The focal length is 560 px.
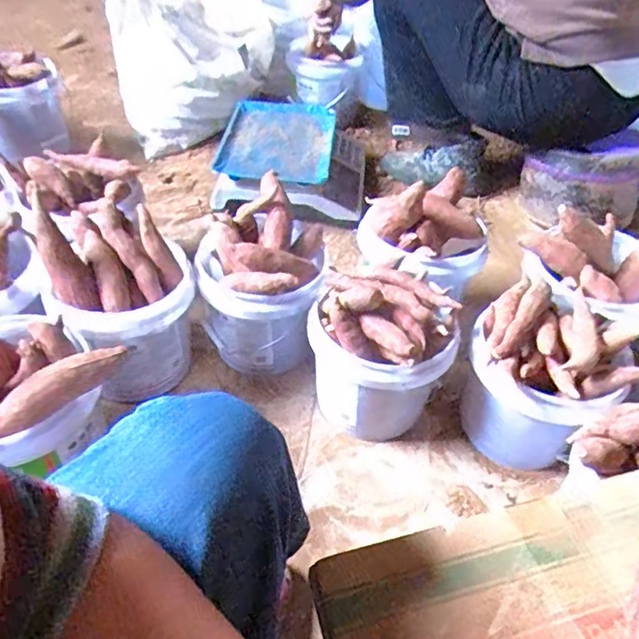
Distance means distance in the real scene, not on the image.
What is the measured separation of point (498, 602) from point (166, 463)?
26.7 centimetres

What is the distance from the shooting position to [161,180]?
1337 millimetres

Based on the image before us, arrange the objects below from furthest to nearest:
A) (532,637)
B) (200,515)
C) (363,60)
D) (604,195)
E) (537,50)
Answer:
1. (363,60)
2. (604,195)
3. (537,50)
4. (532,637)
5. (200,515)

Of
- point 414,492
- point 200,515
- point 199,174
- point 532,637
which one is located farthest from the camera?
point 199,174

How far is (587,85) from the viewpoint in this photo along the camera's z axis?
1135 millimetres

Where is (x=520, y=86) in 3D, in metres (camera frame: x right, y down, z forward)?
(0.412, -0.477, 1.142)

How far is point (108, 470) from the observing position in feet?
1.083

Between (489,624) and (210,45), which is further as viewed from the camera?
(210,45)

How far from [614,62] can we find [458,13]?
34.0cm

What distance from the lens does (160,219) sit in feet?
4.124

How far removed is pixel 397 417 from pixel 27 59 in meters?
1.178

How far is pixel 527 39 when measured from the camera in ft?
3.618

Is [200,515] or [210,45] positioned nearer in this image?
[200,515]

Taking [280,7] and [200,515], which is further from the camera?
[280,7]

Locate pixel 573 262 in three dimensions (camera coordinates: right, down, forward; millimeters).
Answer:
(403, -90, 884)

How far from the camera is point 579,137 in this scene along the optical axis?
3.922ft

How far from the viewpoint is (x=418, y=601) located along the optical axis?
40.6 centimetres

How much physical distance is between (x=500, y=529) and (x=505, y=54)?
100.9cm

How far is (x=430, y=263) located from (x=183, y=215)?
2.074 ft

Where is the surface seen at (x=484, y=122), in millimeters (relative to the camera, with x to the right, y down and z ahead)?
(365, -437, 1233)

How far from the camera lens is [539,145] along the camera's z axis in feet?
4.066

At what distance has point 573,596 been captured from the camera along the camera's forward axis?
1.363ft

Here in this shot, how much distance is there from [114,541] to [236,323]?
576 mm
